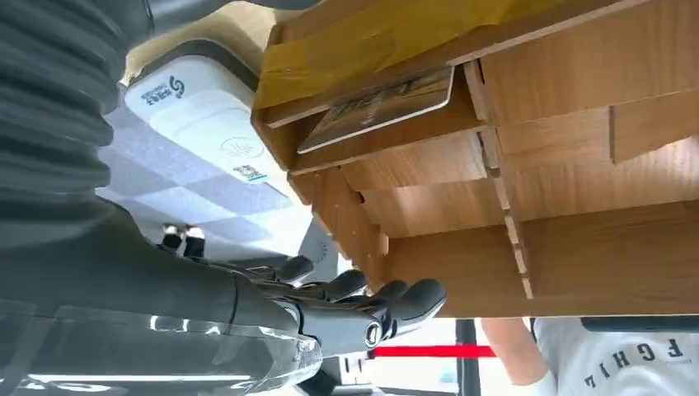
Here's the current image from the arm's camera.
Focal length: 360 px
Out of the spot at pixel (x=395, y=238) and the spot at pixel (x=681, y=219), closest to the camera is the spot at pixel (x=681, y=219).
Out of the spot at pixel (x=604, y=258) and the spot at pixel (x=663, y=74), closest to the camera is the spot at pixel (x=663, y=74).
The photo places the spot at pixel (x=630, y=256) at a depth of 20.7cm.
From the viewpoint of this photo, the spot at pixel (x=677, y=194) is 20.4cm away.
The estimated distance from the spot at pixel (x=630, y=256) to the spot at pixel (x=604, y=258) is 1.3cm.
